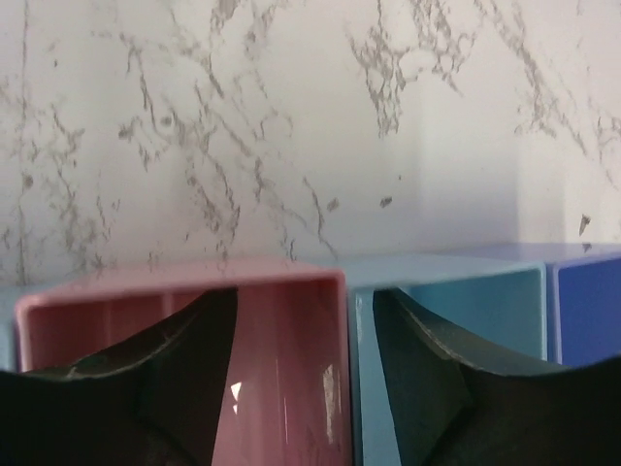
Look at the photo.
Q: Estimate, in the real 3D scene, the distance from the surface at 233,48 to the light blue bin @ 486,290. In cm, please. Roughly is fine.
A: 14 cm
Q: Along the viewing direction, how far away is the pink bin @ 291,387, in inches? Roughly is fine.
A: 7 in
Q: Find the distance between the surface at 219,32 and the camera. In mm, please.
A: 160 mm
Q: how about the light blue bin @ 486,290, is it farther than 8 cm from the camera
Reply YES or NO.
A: YES
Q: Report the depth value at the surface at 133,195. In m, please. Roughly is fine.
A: 0.15 m
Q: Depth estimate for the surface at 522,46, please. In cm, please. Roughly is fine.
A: 22 cm
